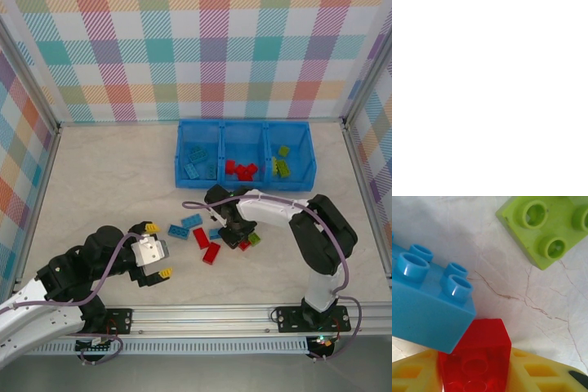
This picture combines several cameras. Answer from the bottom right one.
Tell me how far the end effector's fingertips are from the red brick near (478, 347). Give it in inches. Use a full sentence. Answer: The distance separating the red brick near (478, 347) from the fingertips is 1.1 inches.
